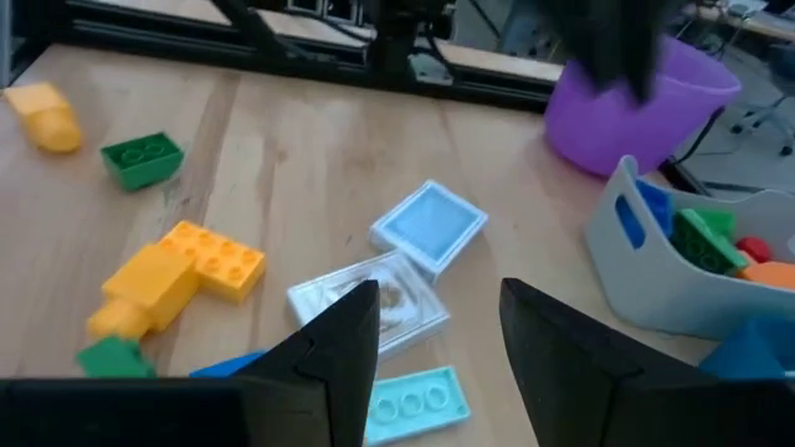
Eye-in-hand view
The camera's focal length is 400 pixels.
A curtain drawn sideways across the camera's view hides the yellow brick at x=188, y=273 sooner than the blue card at x=429, y=226. Was it drawn from the right or left? Format: JSON
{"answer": "left"}

If the blue card at x=429, y=226 is towed to the right on screen, is it being pulled toward the yellow brick at x=188, y=273? Format: JSON
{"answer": "no"}

